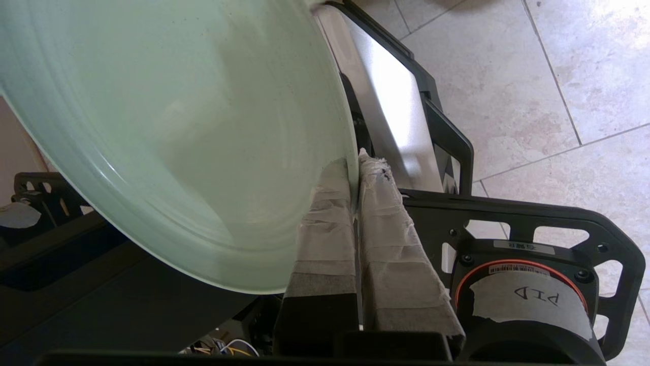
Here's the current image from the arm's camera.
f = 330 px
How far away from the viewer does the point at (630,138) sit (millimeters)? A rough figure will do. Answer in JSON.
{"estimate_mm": 564}
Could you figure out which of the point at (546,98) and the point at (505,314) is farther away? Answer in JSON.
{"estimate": "point at (546,98)"}
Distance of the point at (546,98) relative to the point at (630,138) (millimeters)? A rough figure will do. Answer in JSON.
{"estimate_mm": 152}
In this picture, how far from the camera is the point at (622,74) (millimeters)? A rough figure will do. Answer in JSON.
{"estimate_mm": 534}
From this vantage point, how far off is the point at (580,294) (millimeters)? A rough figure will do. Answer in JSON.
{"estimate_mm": 227}
